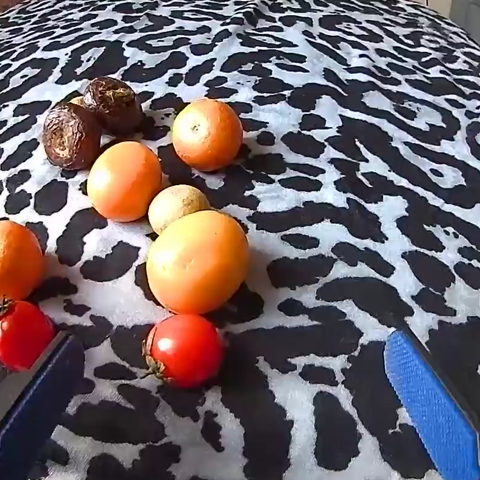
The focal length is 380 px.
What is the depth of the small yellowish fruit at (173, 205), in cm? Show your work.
True size ≈ 2.7 cm
Opposite edges: (148, 218), (202, 192)
Apparent size = √((202 - 148)² + (218 - 192)²) = 60 px
Distance from the camera = focal length × true size / apparent size = 380 × 2.7 / 60 = 17.1 cm
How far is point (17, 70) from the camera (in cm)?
29.9
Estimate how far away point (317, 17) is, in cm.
36.4
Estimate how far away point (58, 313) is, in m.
0.150
